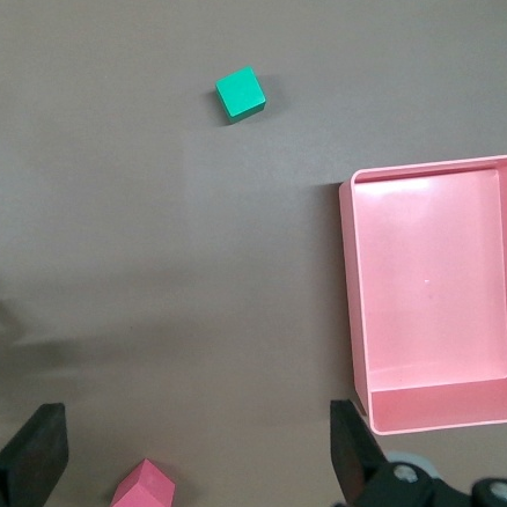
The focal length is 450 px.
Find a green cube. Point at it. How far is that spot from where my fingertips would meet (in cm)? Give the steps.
Where the fingertips would meet: pixel (199, 408), depth: about 16.4 cm
Green cube: pixel (240, 92), depth: about 55.9 cm
Forward = object depth - fingertip depth = 55.9 - 16.4 = 39.5 cm
Right of the fingertips: about 2.5 cm
Down from the fingertips: about -25.1 cm
Total distance = sqrt(forward^2 + right^2 + down^2) = sqrt(39.5^2 + 2.5^2 + (-25.1)^2) = 46.9 cm
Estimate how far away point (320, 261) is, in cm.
62.5
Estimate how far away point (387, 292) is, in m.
0.627
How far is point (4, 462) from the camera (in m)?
0.114
